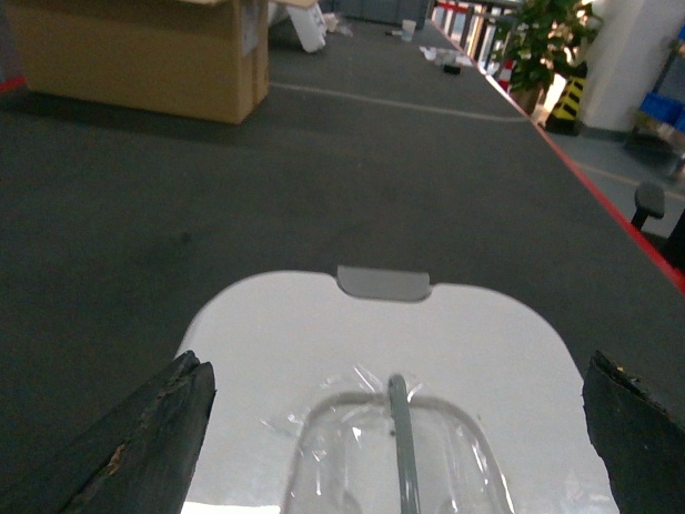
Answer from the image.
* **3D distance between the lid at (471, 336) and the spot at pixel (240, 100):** 877 mm
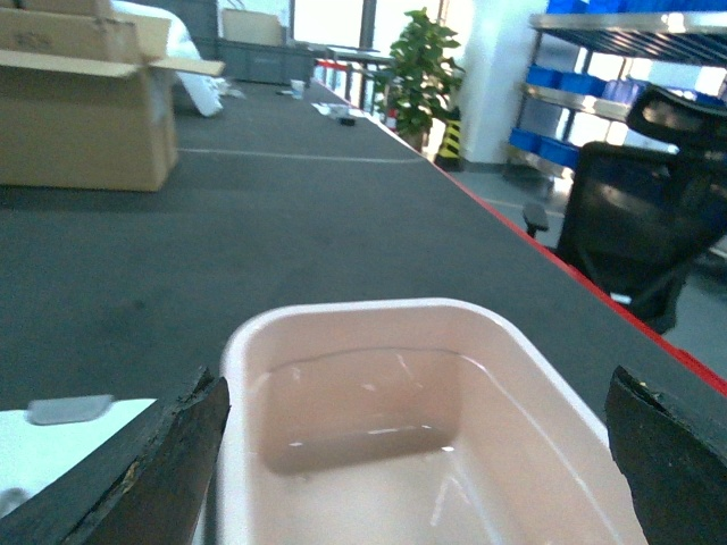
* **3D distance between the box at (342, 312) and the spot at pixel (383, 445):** 145 mm
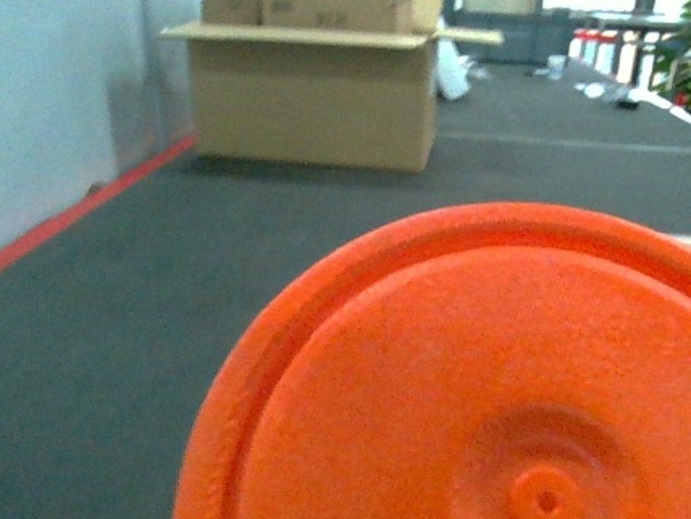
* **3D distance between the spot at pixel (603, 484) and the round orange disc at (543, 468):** 8 mm
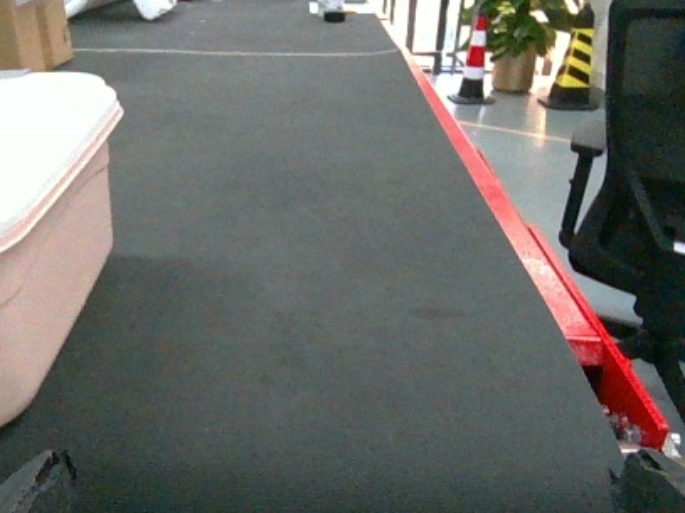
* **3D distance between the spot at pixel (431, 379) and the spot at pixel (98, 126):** 316 mm
